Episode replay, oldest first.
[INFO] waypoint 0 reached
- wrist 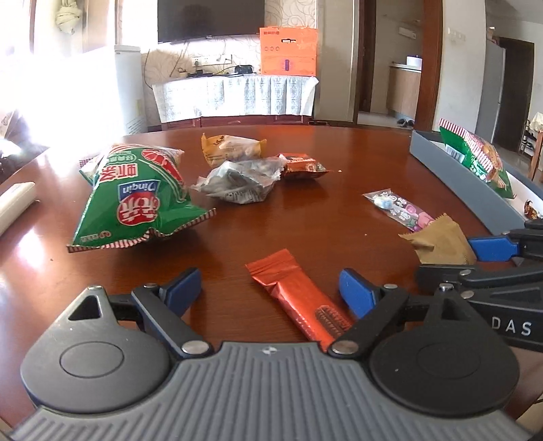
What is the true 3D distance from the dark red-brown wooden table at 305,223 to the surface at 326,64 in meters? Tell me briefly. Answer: roughly 2.27 m
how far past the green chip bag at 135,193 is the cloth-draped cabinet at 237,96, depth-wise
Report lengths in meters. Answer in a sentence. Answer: The cloth-draped cabinet at 237,96 is farther by 1.60 m.
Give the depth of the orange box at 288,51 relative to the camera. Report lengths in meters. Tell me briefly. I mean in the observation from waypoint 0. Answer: About 1.57 m from the camera.
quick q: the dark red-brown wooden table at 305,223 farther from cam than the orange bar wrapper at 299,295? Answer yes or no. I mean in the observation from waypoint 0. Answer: Yes
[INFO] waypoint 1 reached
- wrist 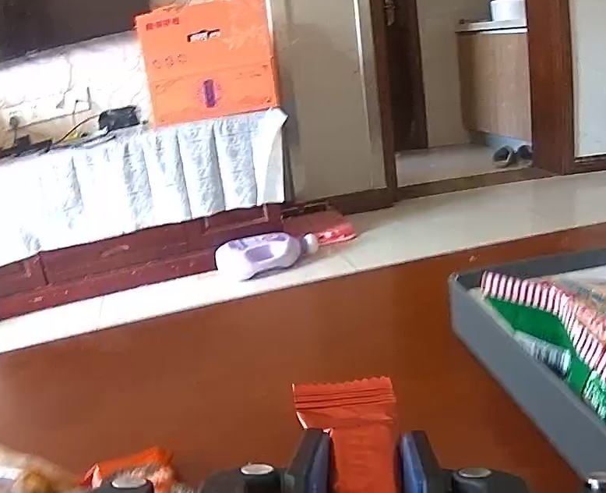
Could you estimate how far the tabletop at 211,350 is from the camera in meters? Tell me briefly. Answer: Somewhere near 0.43 m.
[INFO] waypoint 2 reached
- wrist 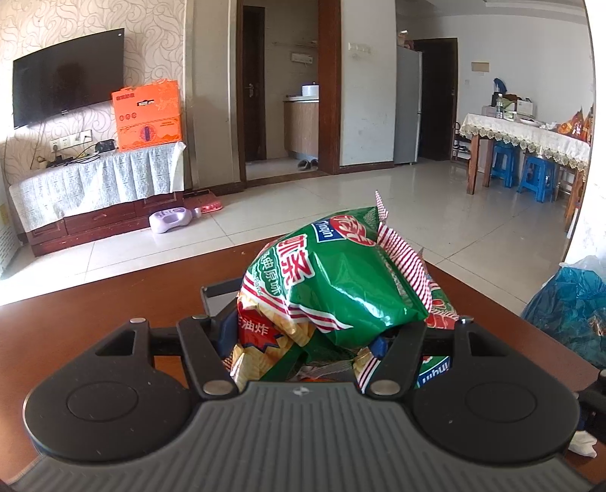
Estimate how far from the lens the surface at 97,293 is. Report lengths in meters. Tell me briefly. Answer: 0.31 m.
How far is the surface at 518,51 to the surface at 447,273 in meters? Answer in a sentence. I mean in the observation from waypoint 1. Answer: It's about 2.99 m.
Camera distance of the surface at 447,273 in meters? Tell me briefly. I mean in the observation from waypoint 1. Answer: 0.51 m or so.
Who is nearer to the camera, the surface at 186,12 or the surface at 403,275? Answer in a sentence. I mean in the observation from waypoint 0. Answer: The closer one is the surface at 403,275.
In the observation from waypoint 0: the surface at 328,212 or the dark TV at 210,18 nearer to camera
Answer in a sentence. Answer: The surface at 328,212 is closer to the camera.
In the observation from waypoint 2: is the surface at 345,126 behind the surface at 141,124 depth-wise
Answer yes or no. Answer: Yes
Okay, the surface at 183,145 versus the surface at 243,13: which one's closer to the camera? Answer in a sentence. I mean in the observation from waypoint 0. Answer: That's the surface at 183,145.
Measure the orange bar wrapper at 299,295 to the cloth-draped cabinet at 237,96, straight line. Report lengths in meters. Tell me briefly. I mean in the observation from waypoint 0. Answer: 1.89 m or so.
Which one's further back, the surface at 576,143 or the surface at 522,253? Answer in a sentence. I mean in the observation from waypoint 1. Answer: I think the surface at 576,143.
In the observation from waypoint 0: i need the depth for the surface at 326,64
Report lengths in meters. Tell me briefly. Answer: Estimated at 1.98 m.
